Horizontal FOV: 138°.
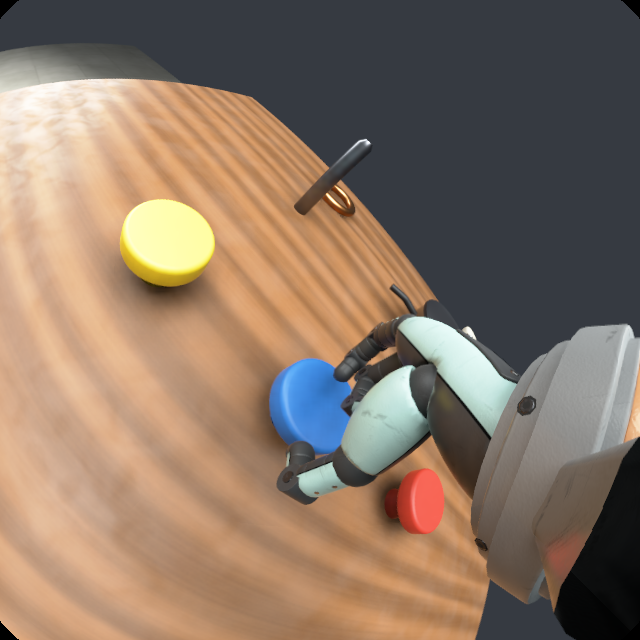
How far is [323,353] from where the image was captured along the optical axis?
251mm

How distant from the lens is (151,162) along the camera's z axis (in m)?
0.205

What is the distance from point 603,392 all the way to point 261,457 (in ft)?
0.593

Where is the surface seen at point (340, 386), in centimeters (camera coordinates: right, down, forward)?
(1.4, 4.7, 18.3)

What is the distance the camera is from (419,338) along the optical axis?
90 millimetres

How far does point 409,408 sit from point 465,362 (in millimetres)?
21

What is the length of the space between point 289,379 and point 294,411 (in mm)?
20

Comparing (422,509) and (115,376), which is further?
(422,509)

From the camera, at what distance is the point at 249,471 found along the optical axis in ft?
0.490

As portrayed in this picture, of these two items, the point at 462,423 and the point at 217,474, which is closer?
the point at 462,423

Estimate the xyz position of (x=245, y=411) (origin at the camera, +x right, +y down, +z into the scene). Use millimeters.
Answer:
(-51, 63, 170)

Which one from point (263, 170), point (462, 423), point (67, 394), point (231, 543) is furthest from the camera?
point (263, 170)

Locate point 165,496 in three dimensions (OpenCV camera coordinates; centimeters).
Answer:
(-8.6, 9.9, 10.7)

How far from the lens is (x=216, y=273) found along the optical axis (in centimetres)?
20.8

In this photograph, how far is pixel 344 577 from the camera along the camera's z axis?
14.0cm

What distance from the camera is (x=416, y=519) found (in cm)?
16.6

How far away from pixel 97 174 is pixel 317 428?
282 millimetres

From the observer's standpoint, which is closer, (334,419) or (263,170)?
(334,419)

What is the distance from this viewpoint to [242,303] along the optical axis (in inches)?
8.38

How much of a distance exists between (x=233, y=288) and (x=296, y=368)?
0.311 ft

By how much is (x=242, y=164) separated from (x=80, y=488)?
388 mm

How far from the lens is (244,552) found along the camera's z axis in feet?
0.377

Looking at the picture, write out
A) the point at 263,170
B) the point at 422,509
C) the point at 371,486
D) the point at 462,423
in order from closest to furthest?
the point at 462,423, the point at 422,509, the point at 371,486, the point at 263,170
